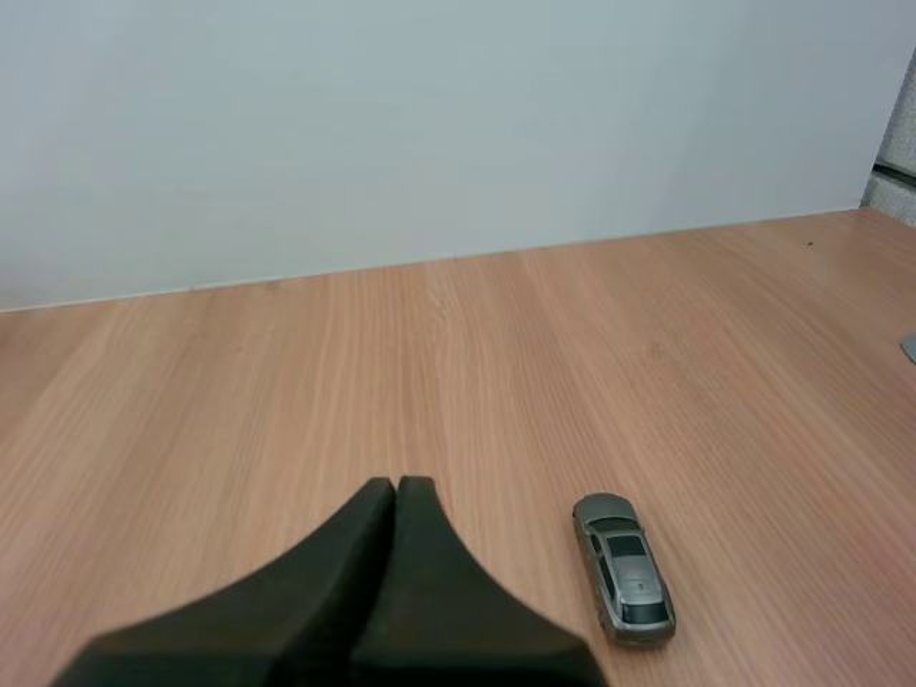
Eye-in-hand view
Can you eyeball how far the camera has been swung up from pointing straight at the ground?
55°
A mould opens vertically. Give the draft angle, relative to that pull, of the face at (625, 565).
83°
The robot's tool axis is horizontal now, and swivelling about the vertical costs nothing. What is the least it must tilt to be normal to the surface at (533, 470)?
90°
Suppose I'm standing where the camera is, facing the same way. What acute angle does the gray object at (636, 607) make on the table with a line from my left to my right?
86°
